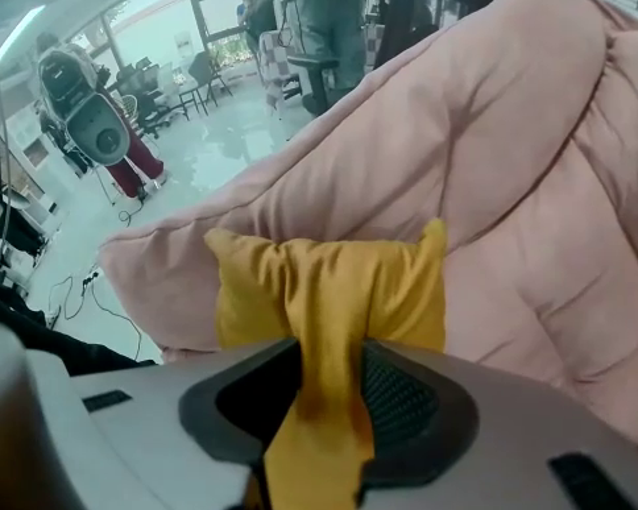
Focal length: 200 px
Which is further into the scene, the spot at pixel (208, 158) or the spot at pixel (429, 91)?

Probably the spot at pixel (208, 158).

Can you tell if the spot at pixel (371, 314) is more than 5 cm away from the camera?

Yep.

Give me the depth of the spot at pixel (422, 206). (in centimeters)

16.0 cm or so.

